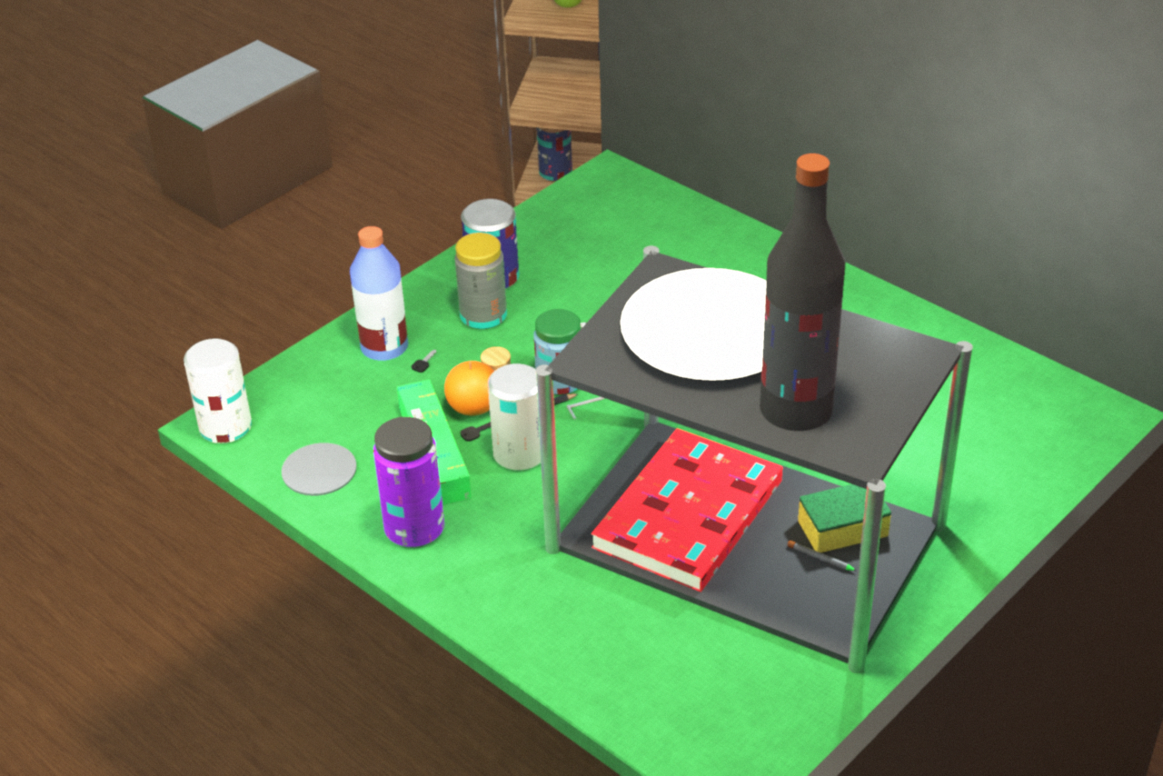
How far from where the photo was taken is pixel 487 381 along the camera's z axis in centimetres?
223.2

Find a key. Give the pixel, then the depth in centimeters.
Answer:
(473,432), 223.8 centimeters

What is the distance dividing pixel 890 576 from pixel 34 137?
3.050 m

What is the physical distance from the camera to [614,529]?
2.059 metres

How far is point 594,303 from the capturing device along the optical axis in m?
2.440

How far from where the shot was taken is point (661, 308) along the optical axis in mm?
1971

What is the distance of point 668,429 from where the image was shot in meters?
2.223

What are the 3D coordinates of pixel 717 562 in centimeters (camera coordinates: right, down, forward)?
(15.5, 19.9, 202.9)

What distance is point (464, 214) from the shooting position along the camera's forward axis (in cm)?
241.7

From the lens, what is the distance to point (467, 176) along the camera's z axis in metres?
4.224

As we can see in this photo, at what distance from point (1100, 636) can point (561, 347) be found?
0.736 m

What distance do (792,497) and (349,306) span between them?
1909mm

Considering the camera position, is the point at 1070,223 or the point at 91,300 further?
the point at 91,300

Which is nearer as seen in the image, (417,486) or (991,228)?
(417,486)

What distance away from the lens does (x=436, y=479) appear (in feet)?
6.716

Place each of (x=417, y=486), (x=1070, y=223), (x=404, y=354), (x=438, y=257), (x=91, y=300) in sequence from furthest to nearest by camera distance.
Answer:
(x=91, y=300)
(x=438, y=257)
(x=404, y=354)
(x=1070, y=223)
(x=417, y=486)

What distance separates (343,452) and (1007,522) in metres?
0.809

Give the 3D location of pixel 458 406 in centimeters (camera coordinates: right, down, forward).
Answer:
(-15.5, 2.3, 223.8)
